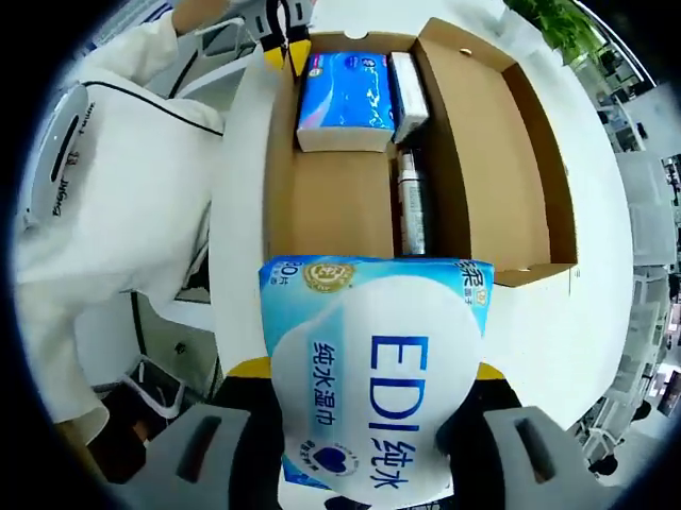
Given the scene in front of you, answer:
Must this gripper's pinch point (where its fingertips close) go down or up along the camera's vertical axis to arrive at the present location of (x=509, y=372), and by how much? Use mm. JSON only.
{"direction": "down", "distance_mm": 122}

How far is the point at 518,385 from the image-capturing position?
262 mm

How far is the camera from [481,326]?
6.7cm

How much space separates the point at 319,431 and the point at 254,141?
0.997 ft

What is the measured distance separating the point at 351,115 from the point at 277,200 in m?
0.110

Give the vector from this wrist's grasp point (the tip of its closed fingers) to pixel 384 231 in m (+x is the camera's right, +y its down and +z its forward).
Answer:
(0.020, -0.087, 0.118)

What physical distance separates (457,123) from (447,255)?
0.127m

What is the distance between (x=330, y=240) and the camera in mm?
242

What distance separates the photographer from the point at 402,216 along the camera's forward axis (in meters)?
0.225

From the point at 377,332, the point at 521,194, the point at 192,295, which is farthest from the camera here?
the point at 192,295

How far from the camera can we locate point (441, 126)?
0.177m

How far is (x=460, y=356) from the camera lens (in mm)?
58

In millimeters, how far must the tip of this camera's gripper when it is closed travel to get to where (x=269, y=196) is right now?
136

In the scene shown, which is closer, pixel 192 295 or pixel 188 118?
pixel 188 118

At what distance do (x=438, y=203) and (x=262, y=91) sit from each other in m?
0.298

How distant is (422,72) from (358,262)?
0.821 feet

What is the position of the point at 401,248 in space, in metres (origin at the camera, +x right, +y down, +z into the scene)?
(0.050, -0.013, 0.245)

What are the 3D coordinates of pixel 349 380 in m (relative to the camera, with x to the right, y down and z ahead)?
(-0.002, 0.037, 0.061)

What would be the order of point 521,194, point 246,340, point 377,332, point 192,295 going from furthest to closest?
1. point 192,295
2. point 246,340
3. point 521,194
4. point 377,332

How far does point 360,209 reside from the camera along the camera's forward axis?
246 millimetres

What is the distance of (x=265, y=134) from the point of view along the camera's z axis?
0.793ft

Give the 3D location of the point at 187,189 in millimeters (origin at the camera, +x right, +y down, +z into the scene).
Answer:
(-223, -93, 223)

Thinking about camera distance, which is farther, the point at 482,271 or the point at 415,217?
the point at 415,217

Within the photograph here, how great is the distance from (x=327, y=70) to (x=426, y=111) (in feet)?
0.400

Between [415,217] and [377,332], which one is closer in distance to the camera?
[377,332]

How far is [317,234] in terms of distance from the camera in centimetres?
24.2

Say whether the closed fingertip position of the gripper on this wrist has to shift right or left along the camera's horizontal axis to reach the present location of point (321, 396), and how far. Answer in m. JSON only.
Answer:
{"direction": "left", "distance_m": 0.023}
